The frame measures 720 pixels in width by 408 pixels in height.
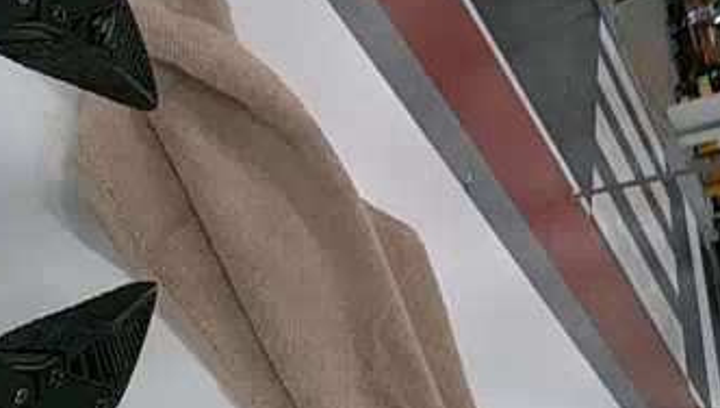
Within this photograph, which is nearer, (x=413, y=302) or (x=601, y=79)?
(x=413, y=302)

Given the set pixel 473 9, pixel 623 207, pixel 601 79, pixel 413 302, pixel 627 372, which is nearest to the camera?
pixel 413 302

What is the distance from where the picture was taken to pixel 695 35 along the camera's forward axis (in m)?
9.091

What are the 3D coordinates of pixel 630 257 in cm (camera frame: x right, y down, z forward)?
(223.1, 44.0, 403.1)

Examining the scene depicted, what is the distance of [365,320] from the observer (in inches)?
13.15

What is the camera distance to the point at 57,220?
8.65 inches

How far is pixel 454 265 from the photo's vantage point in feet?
1.533

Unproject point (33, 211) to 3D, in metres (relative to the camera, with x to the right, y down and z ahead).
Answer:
(-0.155, 0.004, 0.212)

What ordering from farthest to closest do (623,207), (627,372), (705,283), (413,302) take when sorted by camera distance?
(705,283) → (623,207) → (627,372) → (413,302)

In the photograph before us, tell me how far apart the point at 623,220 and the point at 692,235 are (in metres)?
3.112

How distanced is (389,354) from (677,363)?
504.0cm

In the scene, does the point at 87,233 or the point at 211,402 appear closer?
the point at 87,233

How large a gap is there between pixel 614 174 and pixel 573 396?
4230 mm

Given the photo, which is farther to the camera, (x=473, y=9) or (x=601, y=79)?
(x=601, y=79)

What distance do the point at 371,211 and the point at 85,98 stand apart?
0.713 feet

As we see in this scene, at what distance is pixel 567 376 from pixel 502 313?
6.44 inches

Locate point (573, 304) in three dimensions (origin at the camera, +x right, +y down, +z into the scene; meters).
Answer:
(1.263, 0.599, 2.876)

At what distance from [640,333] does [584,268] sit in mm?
1069

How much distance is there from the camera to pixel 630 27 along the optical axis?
652.2 centimetres

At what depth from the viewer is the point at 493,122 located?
2.651 metres

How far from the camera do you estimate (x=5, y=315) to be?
196 mm

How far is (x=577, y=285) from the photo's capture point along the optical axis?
2992mm

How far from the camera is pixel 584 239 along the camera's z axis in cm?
328.6
